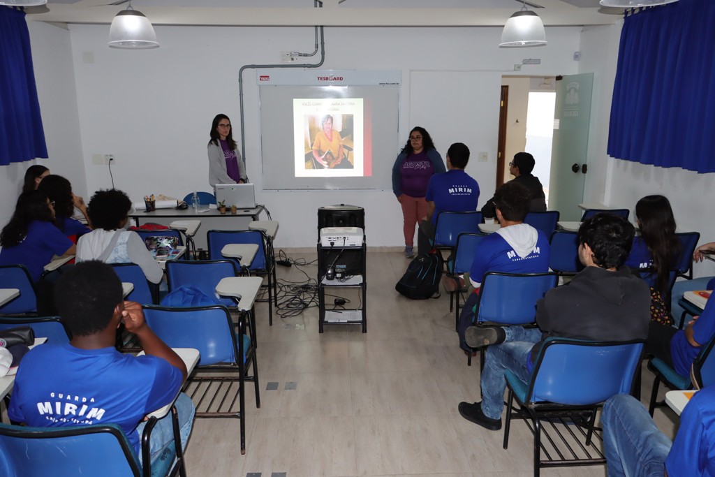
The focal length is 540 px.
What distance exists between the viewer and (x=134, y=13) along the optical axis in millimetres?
4344

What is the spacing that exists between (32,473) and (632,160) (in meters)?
5.45

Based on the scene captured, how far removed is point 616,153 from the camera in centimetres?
561

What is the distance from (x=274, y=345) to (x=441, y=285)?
6.53ft

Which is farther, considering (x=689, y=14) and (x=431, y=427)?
(x=689, y=14)

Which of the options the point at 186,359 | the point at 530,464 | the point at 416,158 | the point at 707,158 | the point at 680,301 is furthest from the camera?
the point at 416,158

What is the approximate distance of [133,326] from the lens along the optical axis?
1849 mm

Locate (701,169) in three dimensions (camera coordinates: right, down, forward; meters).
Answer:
(2.66, -0.53, 4.21)

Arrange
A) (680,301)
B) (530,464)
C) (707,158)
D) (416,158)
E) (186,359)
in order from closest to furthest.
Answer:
(186,359)
(530,464)
(680,301)
(707,158)
(416,158)

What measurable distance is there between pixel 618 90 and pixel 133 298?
16.4 feet

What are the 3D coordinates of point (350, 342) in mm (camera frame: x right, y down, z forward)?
(-56, 798, 4172)

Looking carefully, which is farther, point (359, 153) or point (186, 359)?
point (359, 153)

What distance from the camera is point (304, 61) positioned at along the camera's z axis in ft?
21.4

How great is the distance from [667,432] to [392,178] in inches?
169

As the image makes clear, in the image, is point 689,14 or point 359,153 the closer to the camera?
point 689,14

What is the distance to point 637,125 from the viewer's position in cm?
518

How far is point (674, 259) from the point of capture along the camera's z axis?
10.6ft

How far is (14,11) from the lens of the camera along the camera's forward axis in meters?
5.17

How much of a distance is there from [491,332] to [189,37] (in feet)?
17.6

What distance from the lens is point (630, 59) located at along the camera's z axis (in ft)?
17.4

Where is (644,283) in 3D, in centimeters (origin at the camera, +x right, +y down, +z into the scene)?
(117, 18, 221)

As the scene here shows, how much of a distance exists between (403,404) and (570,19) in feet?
14.6

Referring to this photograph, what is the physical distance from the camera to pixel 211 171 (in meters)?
6.19
